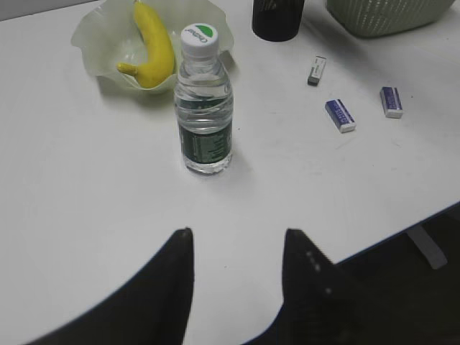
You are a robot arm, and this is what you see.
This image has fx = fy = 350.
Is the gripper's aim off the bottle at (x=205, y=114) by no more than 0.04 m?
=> yes
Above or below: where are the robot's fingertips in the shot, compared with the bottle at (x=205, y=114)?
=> In the shot, the robot's fingertips are below the bottle at (x=205, y=114).
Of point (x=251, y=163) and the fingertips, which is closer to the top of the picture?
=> Point (x=251, y=163) is nearer the top of the picture than the fingertips.
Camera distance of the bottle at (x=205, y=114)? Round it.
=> The range from the camera to the bottle at (x=205, y=114) is 0.32 m.
